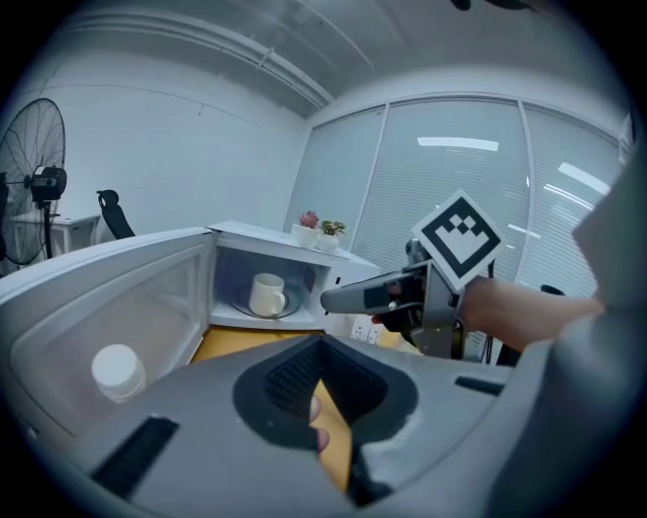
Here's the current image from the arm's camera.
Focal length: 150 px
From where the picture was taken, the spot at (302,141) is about 1.85 meters away.
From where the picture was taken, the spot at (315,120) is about 1.74 meters away.
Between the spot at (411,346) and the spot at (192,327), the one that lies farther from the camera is the spot at (411,346).
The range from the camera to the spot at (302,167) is 1.87 meters.
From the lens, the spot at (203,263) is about 0.25 meters away.
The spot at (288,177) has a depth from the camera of 1.89 meters.
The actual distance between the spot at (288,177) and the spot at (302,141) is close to 0.61 meters.
